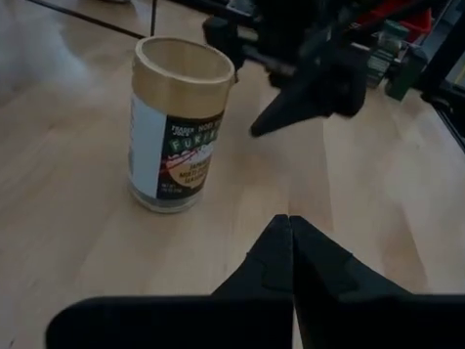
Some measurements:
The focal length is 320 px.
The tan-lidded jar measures 5.4 centimeters across.
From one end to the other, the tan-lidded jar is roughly 12.2 centimeters.
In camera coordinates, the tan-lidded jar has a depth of 18.7 centimeters.
